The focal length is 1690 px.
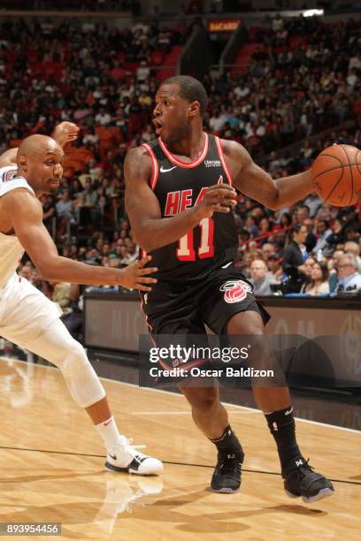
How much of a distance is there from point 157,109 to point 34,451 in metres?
3.36

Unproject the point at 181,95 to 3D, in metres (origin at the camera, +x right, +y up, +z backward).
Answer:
(0.01, 0.88, -8.49)

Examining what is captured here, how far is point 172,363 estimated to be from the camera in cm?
835

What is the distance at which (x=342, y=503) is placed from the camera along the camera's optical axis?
8.40m

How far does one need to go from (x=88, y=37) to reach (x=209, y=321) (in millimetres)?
49574

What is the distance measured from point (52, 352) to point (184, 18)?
49510 mm

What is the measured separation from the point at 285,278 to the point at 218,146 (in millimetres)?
12878

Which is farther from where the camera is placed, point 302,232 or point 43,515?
point 302,232

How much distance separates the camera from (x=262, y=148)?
38.9 metres

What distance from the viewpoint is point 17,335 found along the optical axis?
9.73 metres

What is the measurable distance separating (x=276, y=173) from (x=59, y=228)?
8392mm

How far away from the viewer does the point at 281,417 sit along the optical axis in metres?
7.91

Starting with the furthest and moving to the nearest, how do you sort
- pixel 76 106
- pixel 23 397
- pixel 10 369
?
pixel 76 106
pixel 10 369
pixel 23 397

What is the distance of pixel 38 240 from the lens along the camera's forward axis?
805cm

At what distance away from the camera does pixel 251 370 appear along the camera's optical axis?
26.2 ft

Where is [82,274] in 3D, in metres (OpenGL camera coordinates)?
(-0.42, -0.02, -7.18)

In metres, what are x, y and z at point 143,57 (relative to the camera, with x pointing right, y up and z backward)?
(-1.21, 7.02, -55.44)

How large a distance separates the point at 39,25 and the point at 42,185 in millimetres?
48989

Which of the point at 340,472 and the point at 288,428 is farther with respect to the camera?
the point at 340,472

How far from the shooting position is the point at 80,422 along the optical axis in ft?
44.5

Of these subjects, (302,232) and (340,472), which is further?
(302,232)

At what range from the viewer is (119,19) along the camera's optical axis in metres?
59.2

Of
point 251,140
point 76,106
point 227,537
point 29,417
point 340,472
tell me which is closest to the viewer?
point 227,537
